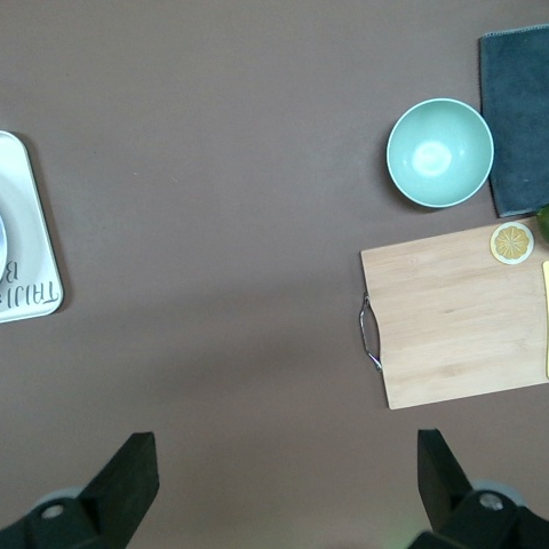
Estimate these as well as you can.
Question: What's the lemon slice at x=512, y=240's width? Round it.
Answer: ~6 cm.

Question: Length of the straight line joining the cutting board at x=461, y=315 and the lemon slice at x=512, y=240? Round it.
Answer: ~12 cm.

